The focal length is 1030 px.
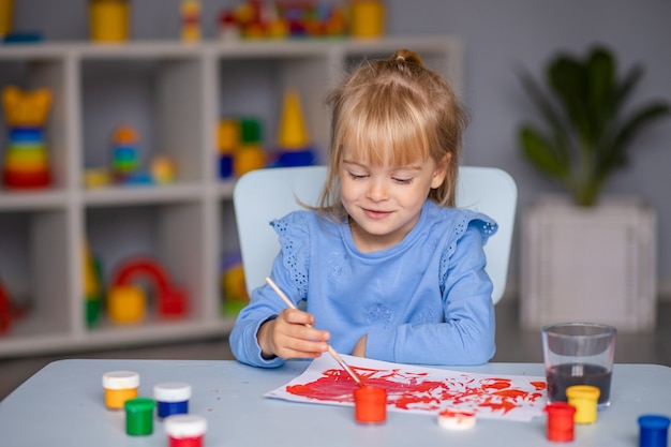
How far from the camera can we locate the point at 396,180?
55.4 inches

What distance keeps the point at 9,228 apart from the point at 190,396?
8.89 ft

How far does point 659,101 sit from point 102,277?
2.13 metres

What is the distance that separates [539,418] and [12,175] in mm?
2379

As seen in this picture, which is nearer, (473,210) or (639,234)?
(473,210)

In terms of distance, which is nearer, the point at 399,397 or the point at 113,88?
the point at 399,397

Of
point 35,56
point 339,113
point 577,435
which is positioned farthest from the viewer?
point 35,56

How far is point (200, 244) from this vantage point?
327 centimetres

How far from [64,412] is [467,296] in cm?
57

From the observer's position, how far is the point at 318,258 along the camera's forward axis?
4.88 ft

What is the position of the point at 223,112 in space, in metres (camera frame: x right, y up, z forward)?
(-0.40, 0.40, 3.71)

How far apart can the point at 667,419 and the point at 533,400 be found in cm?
17

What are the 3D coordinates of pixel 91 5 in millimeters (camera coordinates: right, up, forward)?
(-742, 662, 3148)

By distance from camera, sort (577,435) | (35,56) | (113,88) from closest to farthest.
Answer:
(577,435), (35,56), (113,88)

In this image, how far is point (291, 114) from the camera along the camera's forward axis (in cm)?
332

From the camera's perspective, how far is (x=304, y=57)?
135 inches

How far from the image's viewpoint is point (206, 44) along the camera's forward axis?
10.5 feet

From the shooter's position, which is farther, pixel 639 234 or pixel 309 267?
pixel 639 234

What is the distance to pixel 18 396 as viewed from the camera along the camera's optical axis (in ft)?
3.63

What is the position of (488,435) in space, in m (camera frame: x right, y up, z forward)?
(0.14, -0.20, 0.98)

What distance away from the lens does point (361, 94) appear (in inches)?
56.0

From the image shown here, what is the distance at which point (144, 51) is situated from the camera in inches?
123

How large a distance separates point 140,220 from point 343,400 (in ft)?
8.88
